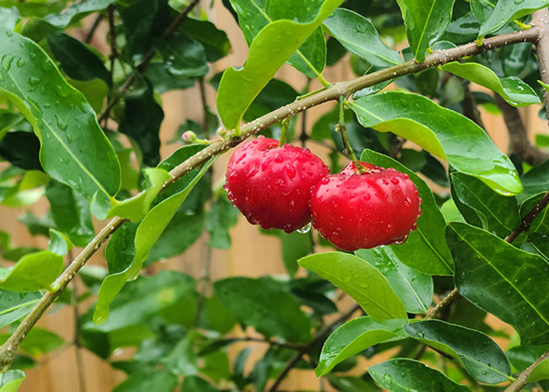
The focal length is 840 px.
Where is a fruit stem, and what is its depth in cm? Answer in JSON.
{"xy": [345, 137], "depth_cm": 17.0}
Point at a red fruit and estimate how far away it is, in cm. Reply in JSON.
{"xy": [365, 207], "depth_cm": 17.1}
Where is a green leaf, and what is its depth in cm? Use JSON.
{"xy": [440, 135], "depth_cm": 15.8}
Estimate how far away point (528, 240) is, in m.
0.182
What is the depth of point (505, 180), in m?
0.149
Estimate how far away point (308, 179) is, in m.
0.179
